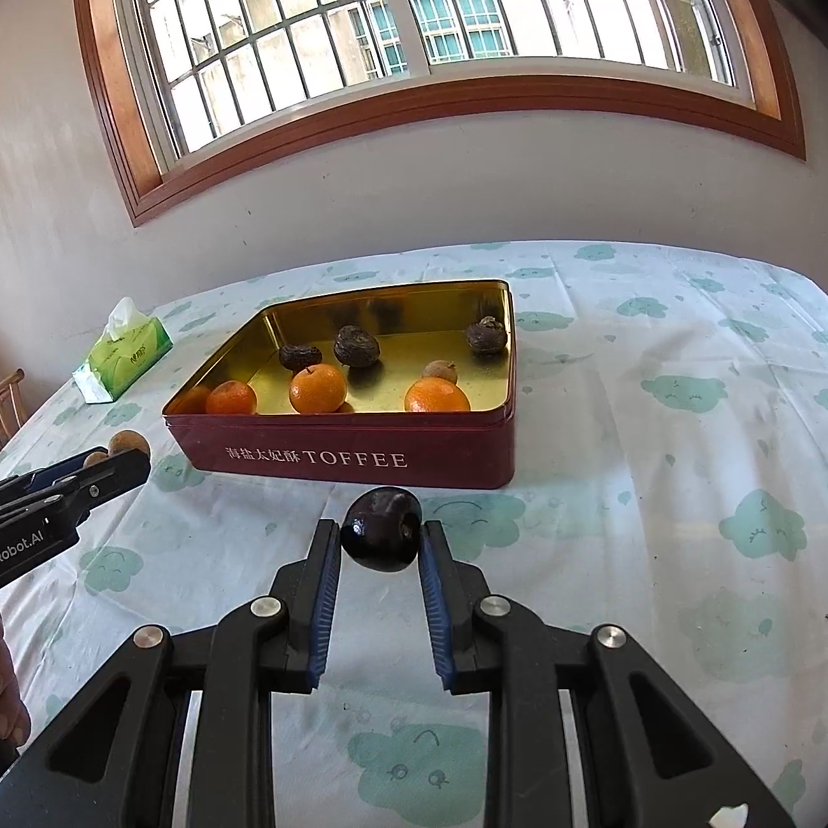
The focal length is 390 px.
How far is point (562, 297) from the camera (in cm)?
35.8
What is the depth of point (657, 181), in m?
0.44
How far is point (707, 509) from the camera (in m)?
0.15
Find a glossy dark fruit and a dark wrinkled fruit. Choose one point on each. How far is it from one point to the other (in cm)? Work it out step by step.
Glossy dark fruit: pixel (381, 530), depth: about 11.6 cm
Dark wrinkled fruit: pixel (356, 349), depth: about 31.2 cm
Offset in the image plane: about 9.9 cm
Depth offset = 31.2 - 11.6 = 19.6 cm
Distance = sqrt(offset in the image plane^2 + depth offset^2) = sqrt(9.9^2 + 19.6^2) = 22.0 cm
